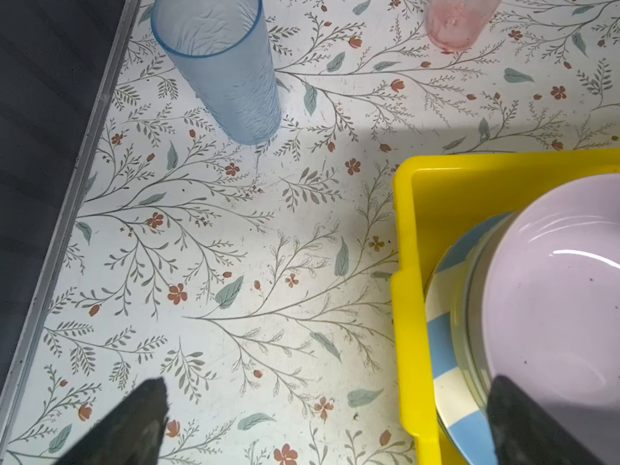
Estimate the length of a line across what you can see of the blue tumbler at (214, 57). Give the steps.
True size ~ 7.3 cm
Edges: (174, 65), (270, 48)
Apparent size = sqrt((270 - 174)**2 + (65 - 48)**2) = 97 px
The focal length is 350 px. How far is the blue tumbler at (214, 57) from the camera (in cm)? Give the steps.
Depth = focal length * true size / apparent size = 350 * 7.3 / 97 = 26.3 cm
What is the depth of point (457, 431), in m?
0.24
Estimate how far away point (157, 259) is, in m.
0.34
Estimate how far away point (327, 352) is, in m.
0.31
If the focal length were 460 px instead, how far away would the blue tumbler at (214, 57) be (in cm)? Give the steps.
Depth = focal length * true size / apparent size = 460 * 7.3 / 97 = 34.6 cm
